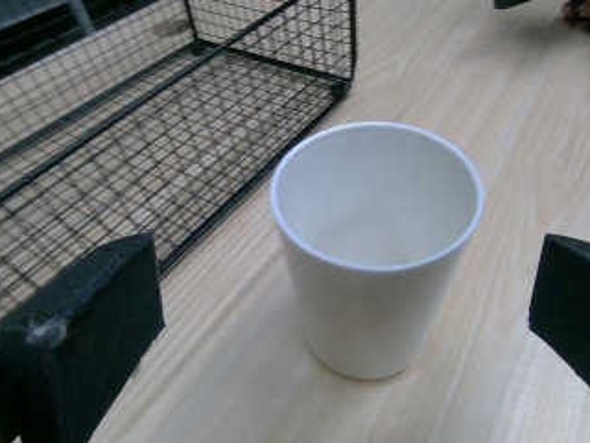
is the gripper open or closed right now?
The gripper is open.
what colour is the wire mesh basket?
black
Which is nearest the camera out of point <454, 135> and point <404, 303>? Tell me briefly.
Going with point <404, 303>.
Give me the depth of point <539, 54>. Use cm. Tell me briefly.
I'd estimate 37.6 cm.
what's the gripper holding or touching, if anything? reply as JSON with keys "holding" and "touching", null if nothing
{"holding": null, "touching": null}
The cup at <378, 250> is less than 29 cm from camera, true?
yes
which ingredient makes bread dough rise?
yeast
